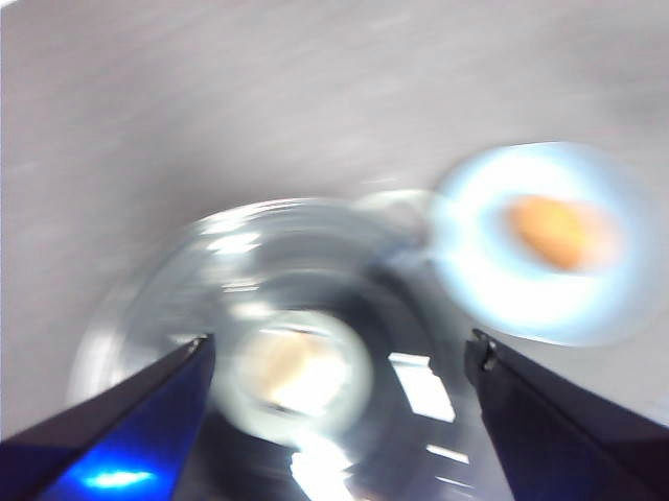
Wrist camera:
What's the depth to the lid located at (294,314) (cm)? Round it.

27

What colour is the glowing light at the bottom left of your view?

Bright blue.

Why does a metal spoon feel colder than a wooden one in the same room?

Metal conducts heat away from your hand faster than wood does.

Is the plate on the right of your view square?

No, it's round.

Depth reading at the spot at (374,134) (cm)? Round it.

51

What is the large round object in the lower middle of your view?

It looks like a pot or pan covered with a shiny, see-through lid.

